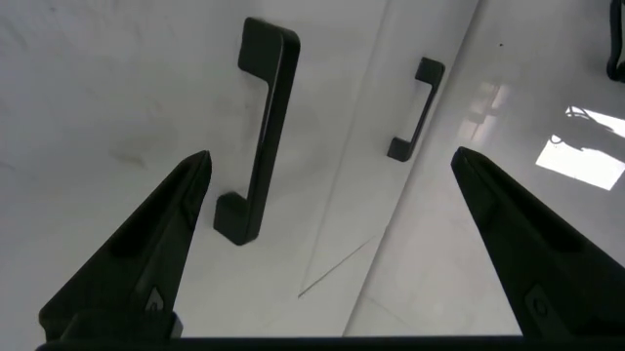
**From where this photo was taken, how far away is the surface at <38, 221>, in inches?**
4.2 inches

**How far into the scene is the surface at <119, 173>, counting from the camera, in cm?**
12.2 centimetres

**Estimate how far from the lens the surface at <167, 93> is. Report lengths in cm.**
12.4 centimetres

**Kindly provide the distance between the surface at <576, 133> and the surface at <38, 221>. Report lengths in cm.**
53.1 centimetres

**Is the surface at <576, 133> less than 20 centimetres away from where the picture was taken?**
No

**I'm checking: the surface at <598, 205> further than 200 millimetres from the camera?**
Yes

